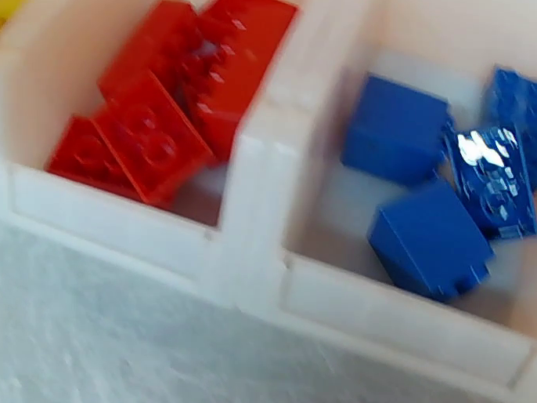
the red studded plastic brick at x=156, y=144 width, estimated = 0.031 m
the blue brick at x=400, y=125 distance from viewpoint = 0.209 m
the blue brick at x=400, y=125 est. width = 0.040 m
